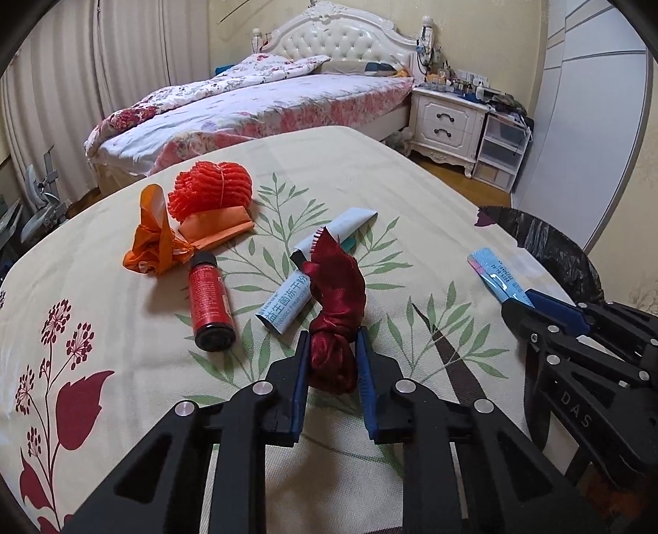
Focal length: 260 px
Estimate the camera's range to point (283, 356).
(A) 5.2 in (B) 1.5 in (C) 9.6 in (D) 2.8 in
(A) 5.2 in
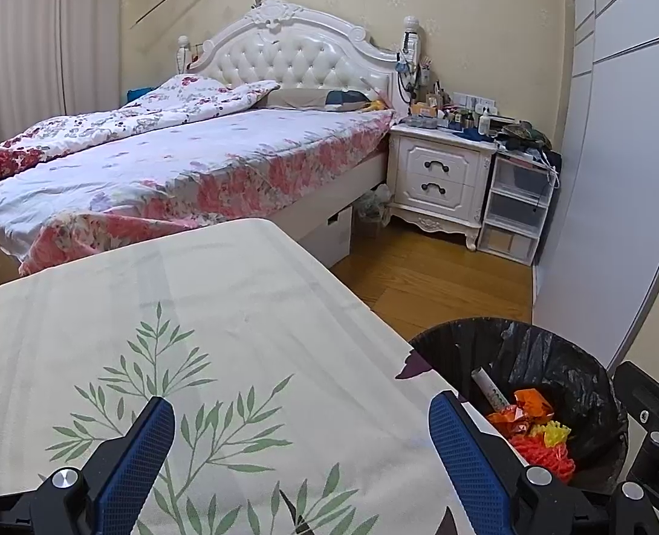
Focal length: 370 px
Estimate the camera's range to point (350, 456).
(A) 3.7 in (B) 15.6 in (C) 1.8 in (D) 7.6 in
(D) 7.6 in
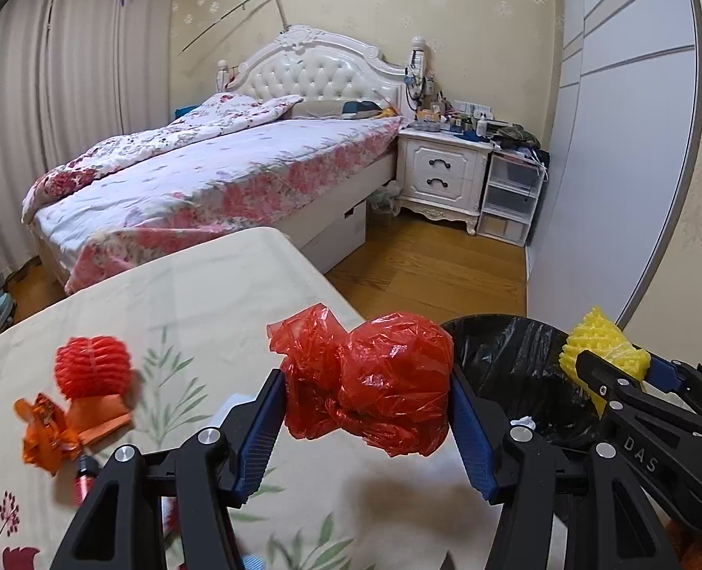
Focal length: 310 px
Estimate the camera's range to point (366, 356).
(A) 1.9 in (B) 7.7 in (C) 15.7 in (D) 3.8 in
(D) 3.8 in
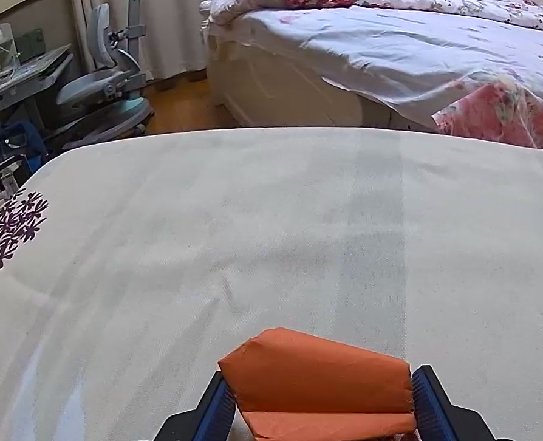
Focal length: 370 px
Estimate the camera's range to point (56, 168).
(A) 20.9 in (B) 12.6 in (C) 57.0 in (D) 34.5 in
(B) 12.6 in
